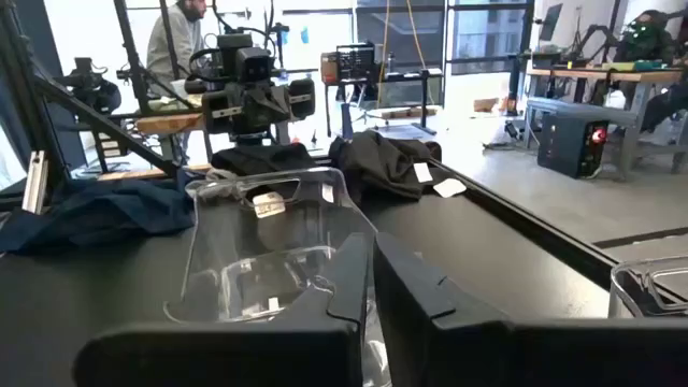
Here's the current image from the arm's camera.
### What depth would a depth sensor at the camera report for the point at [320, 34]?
3.12 meters

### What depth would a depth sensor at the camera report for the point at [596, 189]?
2.31 meters

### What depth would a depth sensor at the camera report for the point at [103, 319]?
0.35 meters

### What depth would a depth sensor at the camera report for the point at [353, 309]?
0.06 meters

